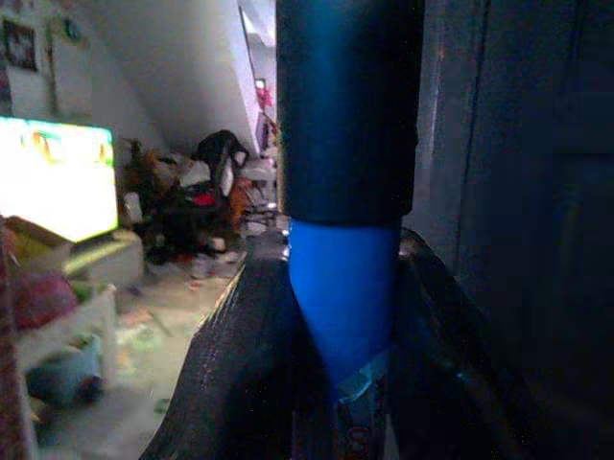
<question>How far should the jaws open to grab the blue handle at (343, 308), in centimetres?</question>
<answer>1.6 cm.</answer>
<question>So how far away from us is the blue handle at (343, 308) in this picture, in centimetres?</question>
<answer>6.6 cm.</answer>
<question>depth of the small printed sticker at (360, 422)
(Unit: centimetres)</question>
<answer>7.3 cm.</answer>
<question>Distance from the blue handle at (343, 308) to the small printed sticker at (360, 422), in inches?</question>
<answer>1.0 in.</answer>
